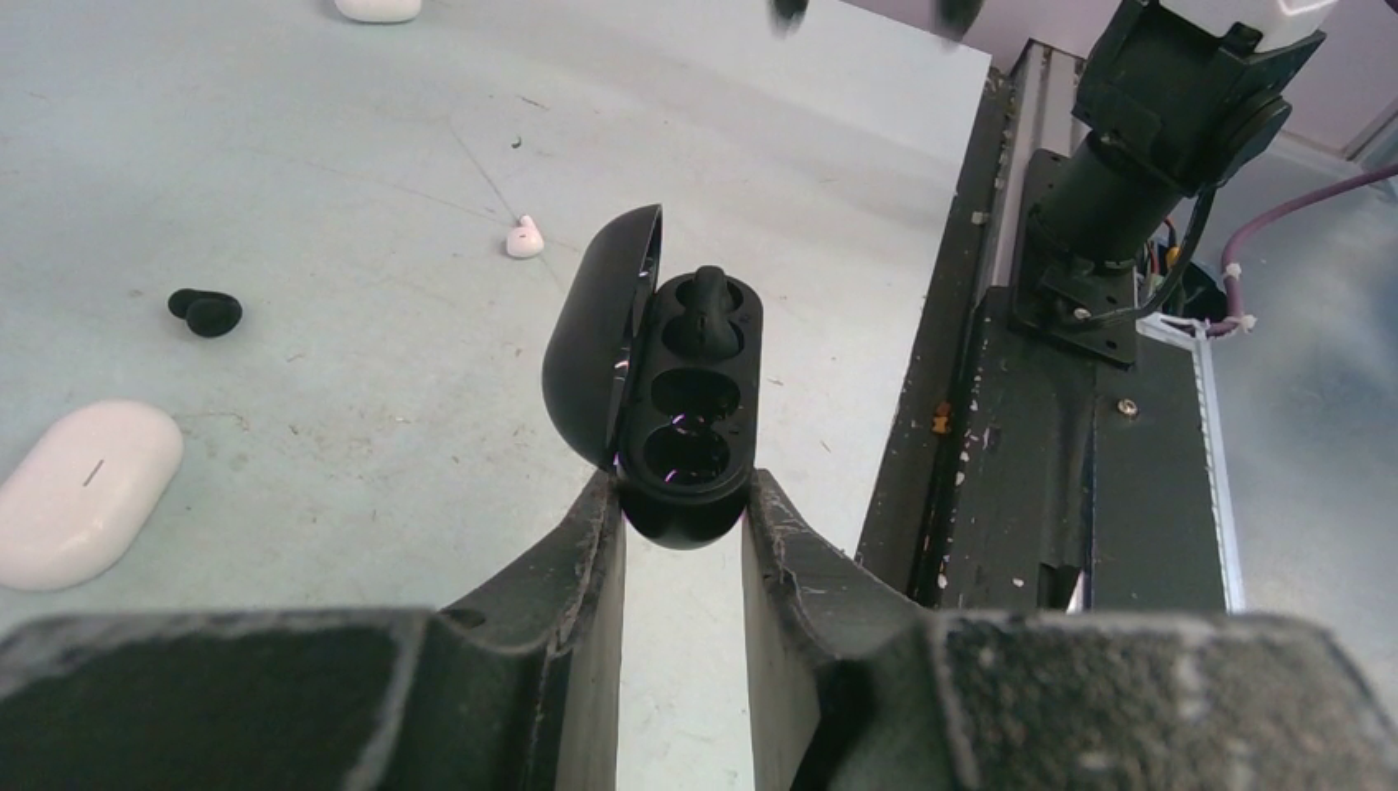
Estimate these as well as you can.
A gripper closing on the lid at (589,353) needs an opening of about 0.013 metres.
Along the camera's viewing axis, the lid at (589,353) is 0.118 metres out.
Relative to the camera, the black earbud at (211,312) sits at a depth of 0.288 metres.
